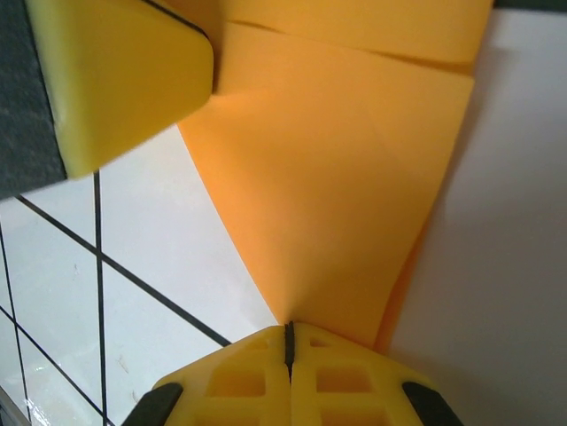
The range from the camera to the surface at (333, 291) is 8.4 centimetres.
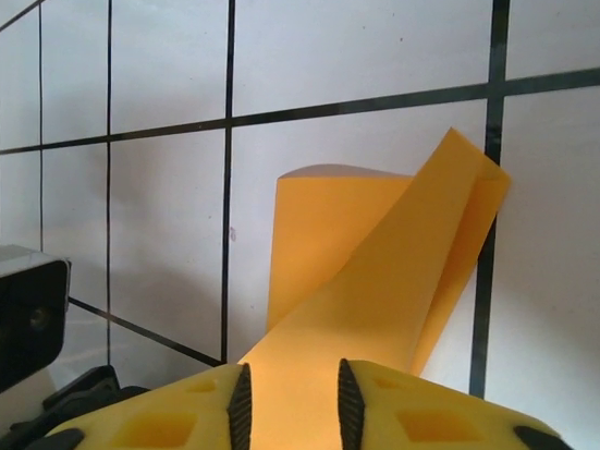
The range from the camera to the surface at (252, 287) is 16.5 centimetres.
